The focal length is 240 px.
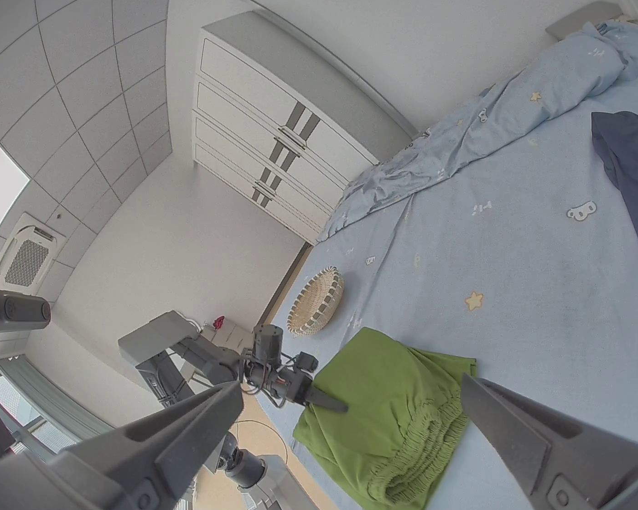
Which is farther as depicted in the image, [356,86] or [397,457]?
[356,86]

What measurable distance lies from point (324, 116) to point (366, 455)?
1.59m

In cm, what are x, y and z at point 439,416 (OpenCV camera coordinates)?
(15.9, 21.7, 24.9)

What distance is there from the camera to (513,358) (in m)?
0.23

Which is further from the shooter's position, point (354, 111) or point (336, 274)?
point (354, 111)

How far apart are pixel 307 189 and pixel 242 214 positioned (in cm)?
223.7

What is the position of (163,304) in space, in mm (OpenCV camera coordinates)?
(-2387, 720, 3238)

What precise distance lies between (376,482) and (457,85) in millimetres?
1883

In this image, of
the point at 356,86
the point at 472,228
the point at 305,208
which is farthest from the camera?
the point at 305,208

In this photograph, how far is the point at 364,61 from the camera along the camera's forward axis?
1.36 metres

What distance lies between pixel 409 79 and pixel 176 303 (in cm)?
392.5

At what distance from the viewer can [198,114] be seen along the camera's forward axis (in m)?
1.82

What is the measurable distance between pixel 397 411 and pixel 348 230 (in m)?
0.98

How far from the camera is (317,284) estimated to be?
36.89 inches

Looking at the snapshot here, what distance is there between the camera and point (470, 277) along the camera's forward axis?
1.258 ft

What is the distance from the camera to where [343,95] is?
4.765 ft

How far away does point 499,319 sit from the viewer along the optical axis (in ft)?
0.93

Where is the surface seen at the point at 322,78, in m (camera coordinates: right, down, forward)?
(-0.001, -1.210, 1.409)

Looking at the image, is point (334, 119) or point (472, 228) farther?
point (334, 119)

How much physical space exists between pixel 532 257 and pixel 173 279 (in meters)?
4.04

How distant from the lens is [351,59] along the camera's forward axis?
139.2 centimetres

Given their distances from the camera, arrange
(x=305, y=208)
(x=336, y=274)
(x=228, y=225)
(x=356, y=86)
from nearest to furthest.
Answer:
1. (x=336, y=274)
2. (x=356, y=86)
3. (x=305, y=208)
4. (x=228, y=225)

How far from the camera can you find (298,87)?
1.30 metres
